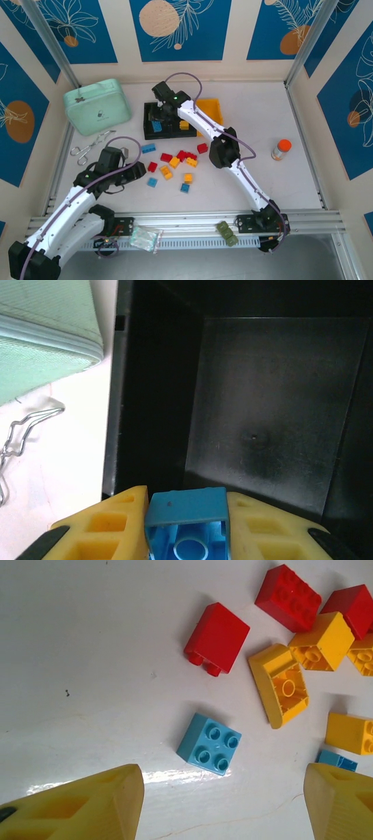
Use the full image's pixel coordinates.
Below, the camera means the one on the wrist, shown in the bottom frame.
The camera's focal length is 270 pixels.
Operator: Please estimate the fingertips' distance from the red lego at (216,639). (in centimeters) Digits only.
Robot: 10.5
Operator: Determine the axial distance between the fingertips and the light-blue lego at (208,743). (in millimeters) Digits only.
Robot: 72
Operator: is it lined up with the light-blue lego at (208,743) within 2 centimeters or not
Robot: nope
